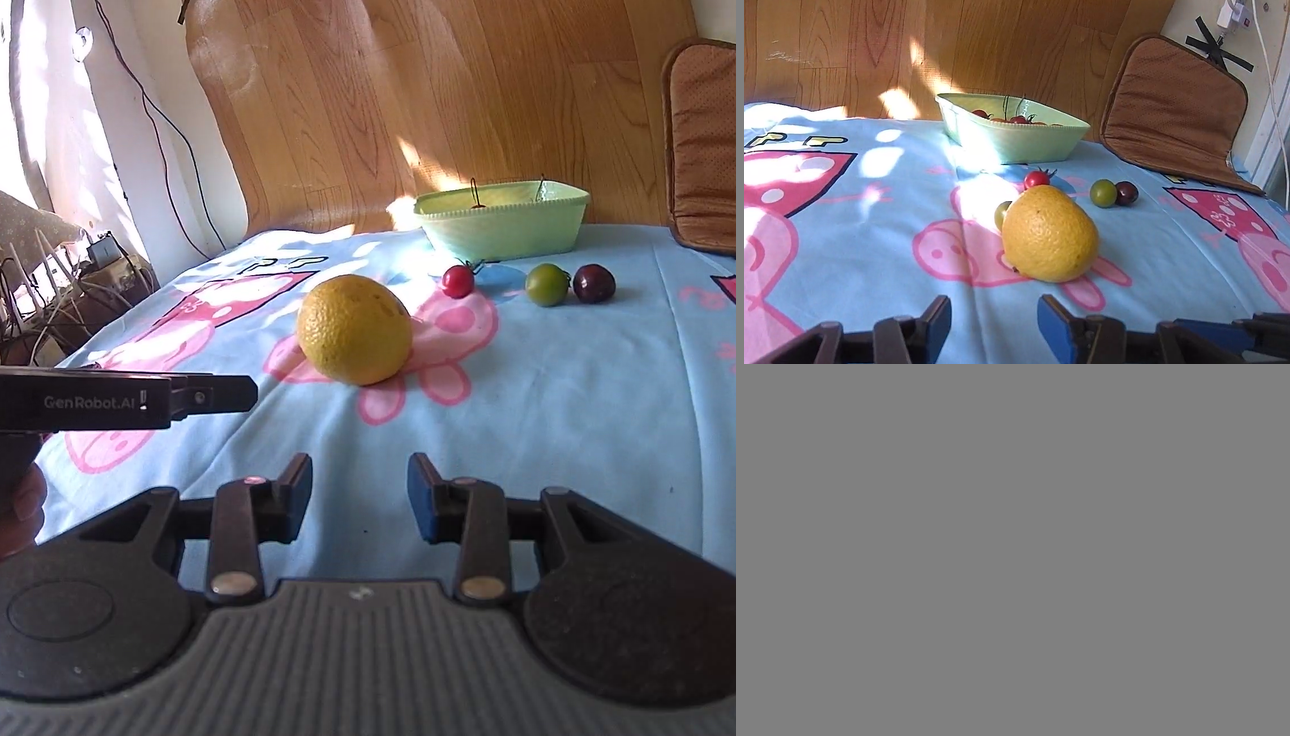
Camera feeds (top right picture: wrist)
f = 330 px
<question>What depth does the camera see the cartoon bedsheet at pixel 849,240 at?</question>
<answer>I'd say 221 millimetres.</answer>
<question>What does the yellow citrus at pixel 1050,234 measure across?</question>
<answer>The yellow citrus at pixel 1050,234: about 68 millimetres.</answer>
<question>Camera-to-yellow citrus at pixel 1050,234 range?</question>
<answer>I'd say 194 millimetres.</answer>
